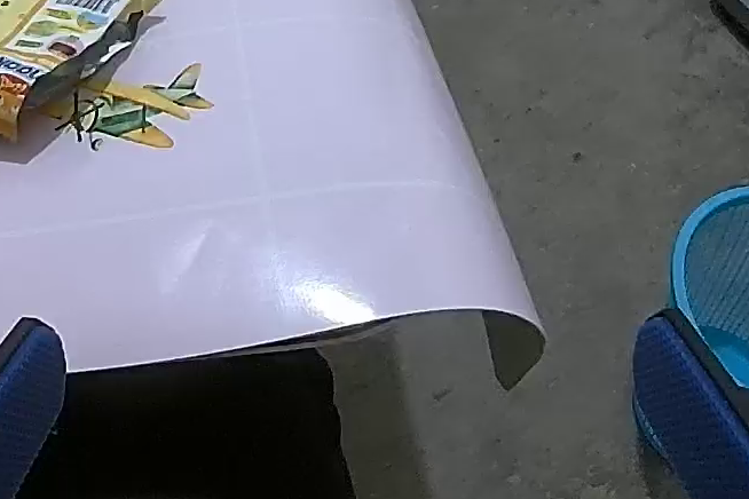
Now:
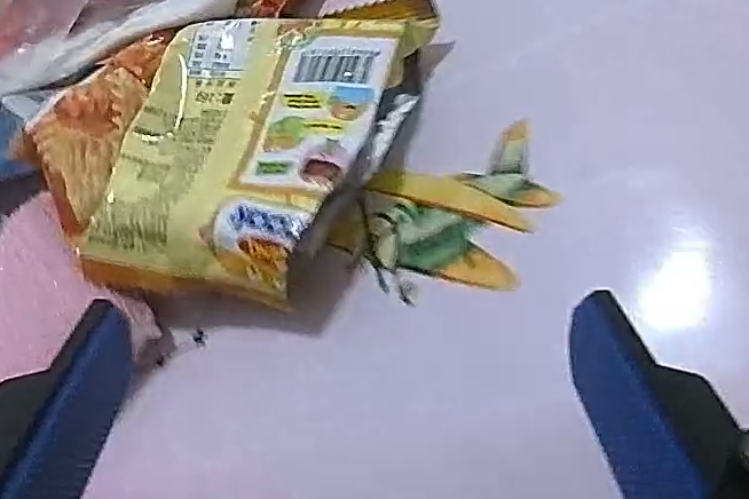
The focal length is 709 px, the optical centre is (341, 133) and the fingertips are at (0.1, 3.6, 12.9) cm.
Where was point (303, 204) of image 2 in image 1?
[46, 63]
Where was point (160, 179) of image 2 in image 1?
out of view
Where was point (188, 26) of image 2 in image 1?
out of view
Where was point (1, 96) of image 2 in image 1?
out of view
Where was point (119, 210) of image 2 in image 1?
out of view
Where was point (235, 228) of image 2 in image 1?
out of view
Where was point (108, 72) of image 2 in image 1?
out of view
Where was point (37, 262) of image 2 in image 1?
out of view
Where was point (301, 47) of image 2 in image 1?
out of view
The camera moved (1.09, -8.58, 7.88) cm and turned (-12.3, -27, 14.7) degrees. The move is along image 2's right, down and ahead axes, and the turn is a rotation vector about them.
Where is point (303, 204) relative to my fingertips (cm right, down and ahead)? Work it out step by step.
Match in image 1: (46, 63)
Lens distortion: large, but it mostly cancels out here
With the camera's turn undone = (46, 63) rotated by (12.3, 27, -14.7) degrees = (363, -52)
Disparity in y = -52 - 204 = -256 px
Pixels from centre = -52 - 133 = -185 px
Depth = (focal length · move down - pixels from centre · move ahead) / disparity = (709 · (-8.58) - (-185) · 7.88) / (-256) = (-6083.22 - (-1457.8)) / (-256) = -4625.42 / (-256) = 18.1 cm
Right of the camera = (x - centre x) · depth / focal length = (303 - 341) · 18.1 / 709 = -1.0 cm
Down from the camera = (y - centre y) · depth / focal length = (204 - 133) · 18.1 / 709 = 1.8 cm
Offset = (right, down, depth) - fingertips = (-1.0, 1.8, 18.1) - (0.1, 3.6, 12.9) = (-1.1, -1.8, 5.2) cm
Between the fingers? no
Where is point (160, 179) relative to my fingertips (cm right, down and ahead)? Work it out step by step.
Match in image 1: out of view, so can't triangulate
Depth ≈ 20.9 cm
Right of the camera ≈ -5.5 cm
Down from the camera ≈ 1.4 cm
Offset = (right, down, depth) - fingertips = (-5.5, 1.4, 20.9) - (0.1, 3.6, 12.9) = (-5.6, -2.2, 8.0) cm
Between the fingers? no
